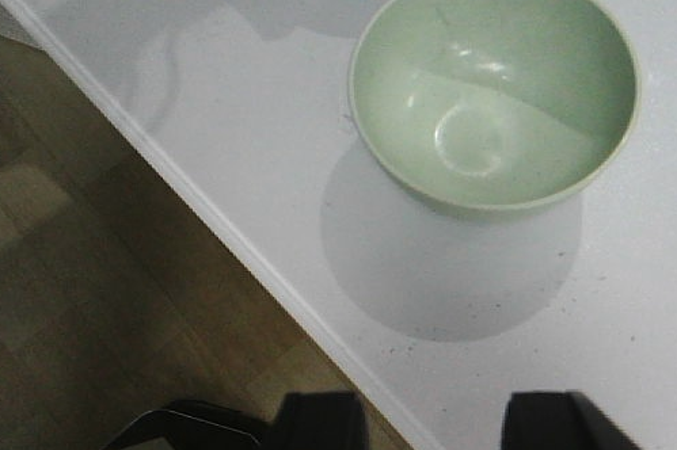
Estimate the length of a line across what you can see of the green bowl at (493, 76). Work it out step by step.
True size ≈ 12.6 cm
Edges: (350, 88), (635, 88)
Size in the image = 635 - 350 = 285 px
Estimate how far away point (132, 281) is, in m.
1.213
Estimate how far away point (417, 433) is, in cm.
30.7
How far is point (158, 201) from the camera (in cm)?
126.4
